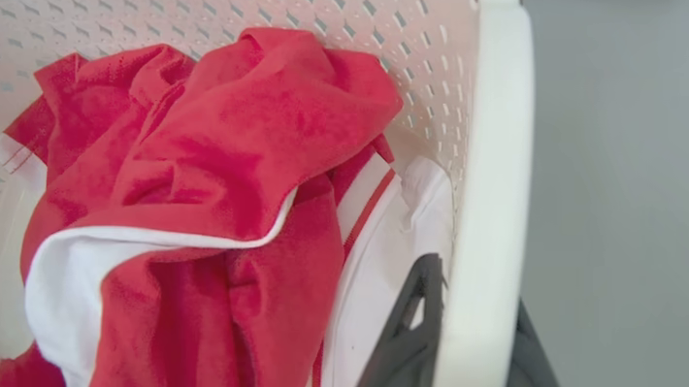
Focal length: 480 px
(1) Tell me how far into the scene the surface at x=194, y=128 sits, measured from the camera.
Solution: approx. 6.0 inches
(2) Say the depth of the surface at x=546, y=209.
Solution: approx. 8.8 inches
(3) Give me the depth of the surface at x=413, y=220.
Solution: approx. 7.6 inches
